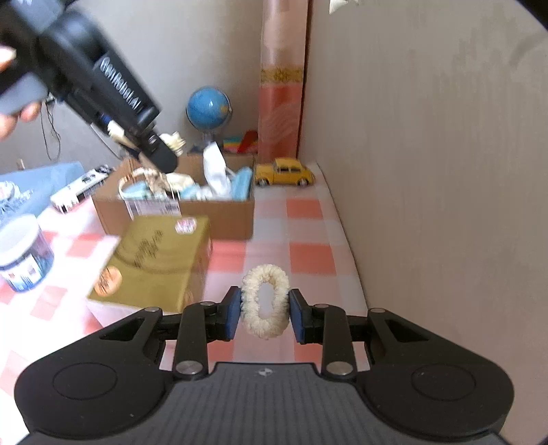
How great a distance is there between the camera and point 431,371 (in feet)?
0.16

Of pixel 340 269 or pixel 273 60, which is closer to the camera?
pixel 340 269

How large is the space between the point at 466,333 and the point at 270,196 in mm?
364

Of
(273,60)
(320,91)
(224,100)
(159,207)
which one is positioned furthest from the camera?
(224,100)

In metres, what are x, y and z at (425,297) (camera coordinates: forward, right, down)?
(0.162, 0.121, 0.047)

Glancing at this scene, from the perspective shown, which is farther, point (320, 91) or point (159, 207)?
point (320, 91)

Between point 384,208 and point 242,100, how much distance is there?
44.42 inches

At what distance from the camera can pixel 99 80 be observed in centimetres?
8.4

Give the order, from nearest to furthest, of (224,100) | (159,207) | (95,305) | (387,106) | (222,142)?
(95,305), (387,106), (159,207), (224,100), (222,142)

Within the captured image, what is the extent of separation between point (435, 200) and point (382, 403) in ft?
0.55

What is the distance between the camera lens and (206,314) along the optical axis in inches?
3.76

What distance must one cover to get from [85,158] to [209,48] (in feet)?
3.34

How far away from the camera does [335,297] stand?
0.27m

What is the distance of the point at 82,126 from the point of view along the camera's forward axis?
45.11 inches

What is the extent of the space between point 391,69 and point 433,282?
21.6 centimetres

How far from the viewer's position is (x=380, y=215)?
0.835 ft

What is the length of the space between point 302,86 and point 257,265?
0.72 m

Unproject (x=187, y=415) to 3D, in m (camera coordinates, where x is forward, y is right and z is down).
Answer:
(0.039, -0.015, 0.036)

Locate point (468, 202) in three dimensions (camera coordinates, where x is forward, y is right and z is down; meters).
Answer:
(0.122, 0.127, -0.020)

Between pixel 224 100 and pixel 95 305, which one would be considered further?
pixel 224 100

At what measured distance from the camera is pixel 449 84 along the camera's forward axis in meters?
0.12

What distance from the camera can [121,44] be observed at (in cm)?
88.6

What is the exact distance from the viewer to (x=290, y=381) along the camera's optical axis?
52mm
